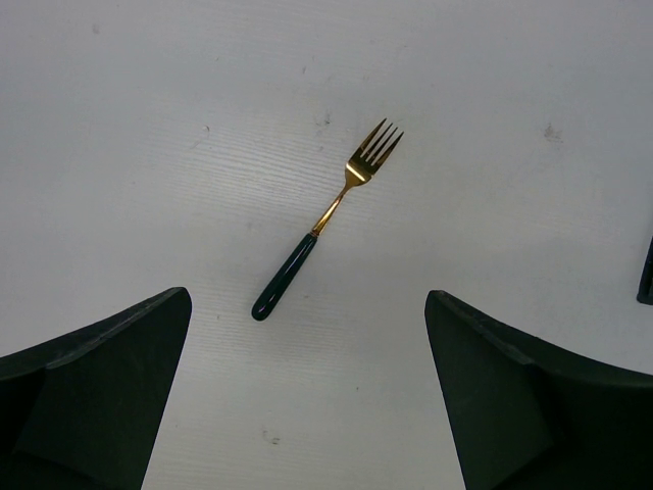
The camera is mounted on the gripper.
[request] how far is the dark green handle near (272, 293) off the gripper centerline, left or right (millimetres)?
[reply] 35 left
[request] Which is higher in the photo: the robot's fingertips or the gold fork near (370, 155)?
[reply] the gold fork near (370, 155)
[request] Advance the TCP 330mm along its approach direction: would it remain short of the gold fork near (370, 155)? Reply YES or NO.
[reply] NO
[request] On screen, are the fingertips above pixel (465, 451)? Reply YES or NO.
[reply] YES
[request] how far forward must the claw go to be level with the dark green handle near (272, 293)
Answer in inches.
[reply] 3.8
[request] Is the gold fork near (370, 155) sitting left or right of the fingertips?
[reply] right
